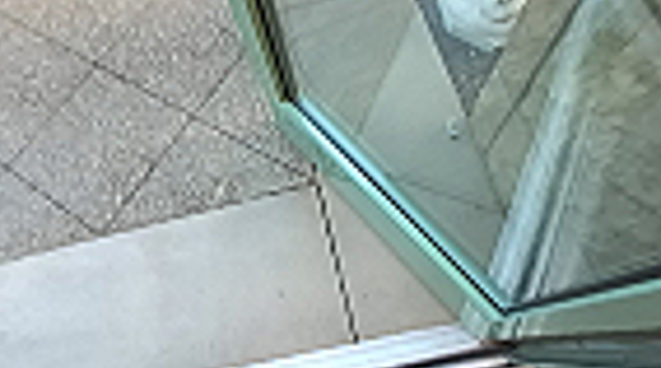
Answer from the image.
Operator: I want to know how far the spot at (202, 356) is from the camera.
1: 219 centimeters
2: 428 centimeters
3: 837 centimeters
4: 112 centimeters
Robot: 4
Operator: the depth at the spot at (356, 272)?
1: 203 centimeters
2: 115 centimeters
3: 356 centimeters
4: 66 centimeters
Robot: 2
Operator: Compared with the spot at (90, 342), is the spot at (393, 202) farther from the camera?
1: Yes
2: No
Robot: 2
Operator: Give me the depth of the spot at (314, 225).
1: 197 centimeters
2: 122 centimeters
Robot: 2
